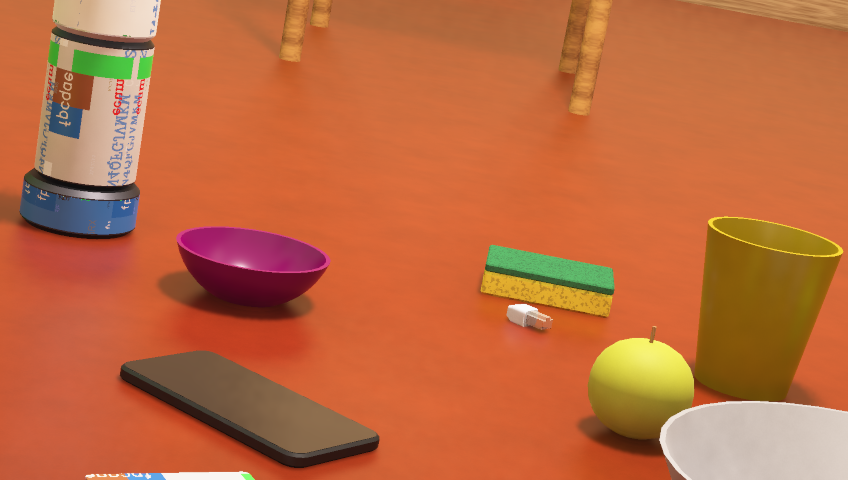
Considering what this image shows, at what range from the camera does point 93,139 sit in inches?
48.67

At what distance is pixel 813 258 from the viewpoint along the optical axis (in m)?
1.130

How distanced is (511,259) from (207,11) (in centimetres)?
132.4

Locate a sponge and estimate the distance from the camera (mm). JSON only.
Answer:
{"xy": [548, 281], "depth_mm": 1294}

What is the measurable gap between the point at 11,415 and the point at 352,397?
8.33 inches

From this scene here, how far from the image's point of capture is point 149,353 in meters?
1.038

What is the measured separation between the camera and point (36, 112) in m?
1.644

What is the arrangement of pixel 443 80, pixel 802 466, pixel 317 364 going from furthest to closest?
pixel 443 80
pixel 317 364
pixel 802 466

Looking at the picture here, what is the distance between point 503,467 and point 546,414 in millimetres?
107

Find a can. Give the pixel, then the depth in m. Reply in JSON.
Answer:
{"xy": [78, 209], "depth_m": 1.243}

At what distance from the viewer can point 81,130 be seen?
1.234 meters

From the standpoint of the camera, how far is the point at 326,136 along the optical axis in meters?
1.785

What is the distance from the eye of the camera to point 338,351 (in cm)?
110.7

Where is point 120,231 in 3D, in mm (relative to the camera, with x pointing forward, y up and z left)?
(1266, 6, 222)

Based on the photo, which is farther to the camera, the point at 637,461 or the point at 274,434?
the point at 637,461

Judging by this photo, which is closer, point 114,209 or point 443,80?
point 114,209

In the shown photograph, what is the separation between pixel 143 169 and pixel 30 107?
22.3 centimetres

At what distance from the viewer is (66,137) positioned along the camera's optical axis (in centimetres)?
123.7

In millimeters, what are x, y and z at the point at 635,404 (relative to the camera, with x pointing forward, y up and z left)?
(1017, -96, -124)
